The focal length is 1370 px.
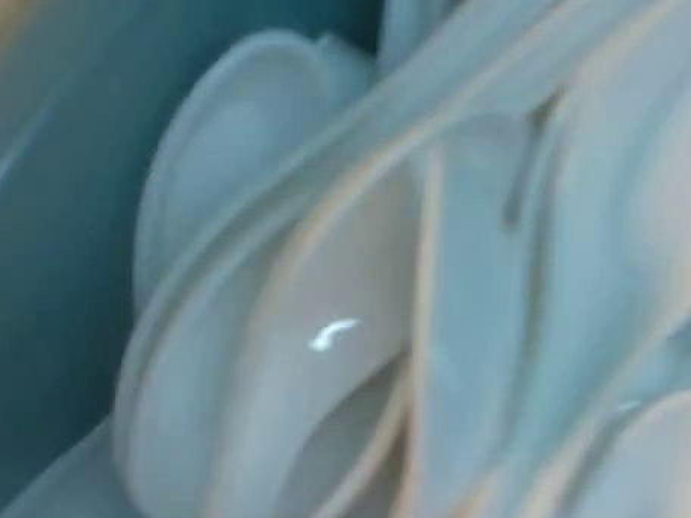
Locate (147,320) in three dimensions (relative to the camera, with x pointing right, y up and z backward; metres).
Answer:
(-0.033, -0.010, -0.235)

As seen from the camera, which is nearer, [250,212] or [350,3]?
[250,212]

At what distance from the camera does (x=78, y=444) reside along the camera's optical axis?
0.927 ft

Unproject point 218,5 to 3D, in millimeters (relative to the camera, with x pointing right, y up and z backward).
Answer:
(-21, 43, -242)

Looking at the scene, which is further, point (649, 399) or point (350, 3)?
point (350, 3)

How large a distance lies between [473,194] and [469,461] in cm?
4.4

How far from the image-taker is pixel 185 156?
0.237m

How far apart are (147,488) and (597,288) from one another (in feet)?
0.274

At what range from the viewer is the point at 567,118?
8.79 inches

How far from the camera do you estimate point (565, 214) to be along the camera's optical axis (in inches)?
8.70

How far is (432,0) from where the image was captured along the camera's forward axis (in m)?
0.250

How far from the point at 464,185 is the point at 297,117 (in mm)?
43

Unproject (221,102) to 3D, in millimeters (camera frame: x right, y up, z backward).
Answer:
(-21, 27, -242)

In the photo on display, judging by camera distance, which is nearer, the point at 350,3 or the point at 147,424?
the point at 147,424

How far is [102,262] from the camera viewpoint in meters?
0.255

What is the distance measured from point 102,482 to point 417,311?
0.311 ft

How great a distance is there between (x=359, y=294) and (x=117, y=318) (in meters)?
0.067

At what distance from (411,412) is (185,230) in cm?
5.0

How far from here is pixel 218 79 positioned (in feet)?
0.801

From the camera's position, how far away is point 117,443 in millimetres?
240

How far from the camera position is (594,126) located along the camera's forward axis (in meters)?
0.224
